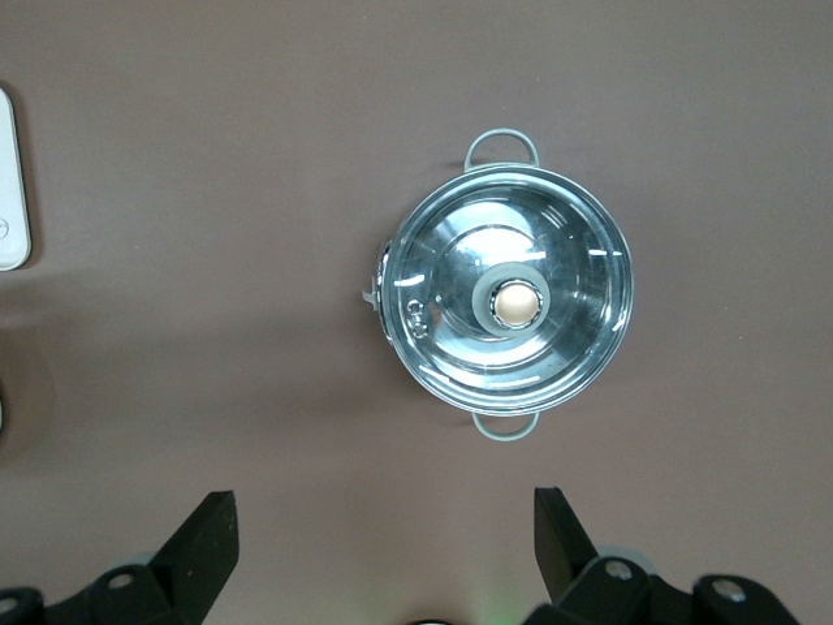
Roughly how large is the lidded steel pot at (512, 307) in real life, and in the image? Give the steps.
True span ≈ 24.2 cm
Opposite edges: (421, 383), (591, 196)
Span in the image = √((591 - 421)² + (383 - 196)²) = 253 px
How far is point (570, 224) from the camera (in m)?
0.512
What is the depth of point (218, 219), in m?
0.600
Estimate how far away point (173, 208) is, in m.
0.599
